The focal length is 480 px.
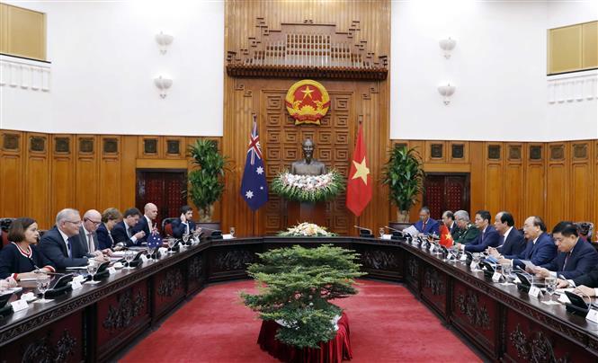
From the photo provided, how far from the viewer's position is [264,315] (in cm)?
349

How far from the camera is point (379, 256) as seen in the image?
799cm

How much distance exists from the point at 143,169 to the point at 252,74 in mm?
3018

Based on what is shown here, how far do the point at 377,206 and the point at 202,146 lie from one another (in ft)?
12.6

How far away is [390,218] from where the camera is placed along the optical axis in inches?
404

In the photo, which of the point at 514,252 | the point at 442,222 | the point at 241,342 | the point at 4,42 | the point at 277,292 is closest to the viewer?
the point at 277,292

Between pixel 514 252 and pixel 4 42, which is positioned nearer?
pixel 514 252

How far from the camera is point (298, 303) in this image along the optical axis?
3621 mm

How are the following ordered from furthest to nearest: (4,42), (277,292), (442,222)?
(4,42), (442,222), (277,292)

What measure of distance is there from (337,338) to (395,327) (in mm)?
1474

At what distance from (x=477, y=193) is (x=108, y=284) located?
8548mm

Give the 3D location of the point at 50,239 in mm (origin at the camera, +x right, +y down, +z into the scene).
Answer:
(-2150, 502, 4199)

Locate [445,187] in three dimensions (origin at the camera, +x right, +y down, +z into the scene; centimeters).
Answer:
(315, 13, 1043)

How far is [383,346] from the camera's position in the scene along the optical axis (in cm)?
444

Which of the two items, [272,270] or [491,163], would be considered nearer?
[272,270]

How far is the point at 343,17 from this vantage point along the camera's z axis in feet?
33.6

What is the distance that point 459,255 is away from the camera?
5266 mm

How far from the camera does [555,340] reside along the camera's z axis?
2852mm

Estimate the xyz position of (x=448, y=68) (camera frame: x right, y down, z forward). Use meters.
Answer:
(3.19, -2.42, 10.38)

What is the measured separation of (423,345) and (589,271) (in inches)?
60.9

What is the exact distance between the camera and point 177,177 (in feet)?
33.5

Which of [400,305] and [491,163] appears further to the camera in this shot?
[491,163]

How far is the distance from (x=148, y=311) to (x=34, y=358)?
6.98 ft
